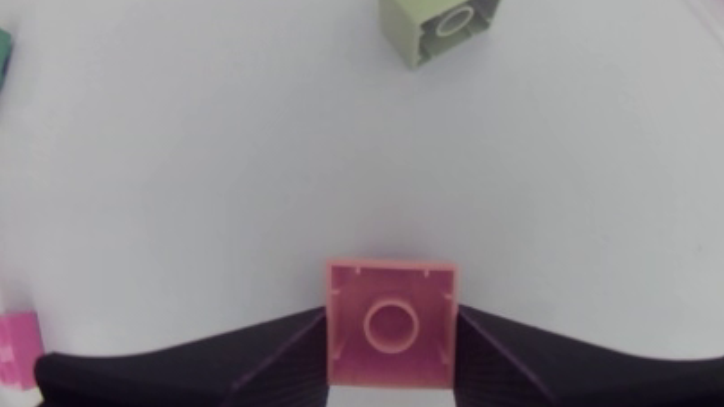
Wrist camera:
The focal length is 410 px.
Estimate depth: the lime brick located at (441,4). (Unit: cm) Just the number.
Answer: 9.3
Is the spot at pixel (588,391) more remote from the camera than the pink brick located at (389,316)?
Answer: no
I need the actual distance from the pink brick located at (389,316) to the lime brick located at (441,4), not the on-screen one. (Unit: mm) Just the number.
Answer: 79
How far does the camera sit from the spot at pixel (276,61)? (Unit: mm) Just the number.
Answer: 128
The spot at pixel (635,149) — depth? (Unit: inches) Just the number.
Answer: 4.5
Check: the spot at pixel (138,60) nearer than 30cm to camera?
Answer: yes
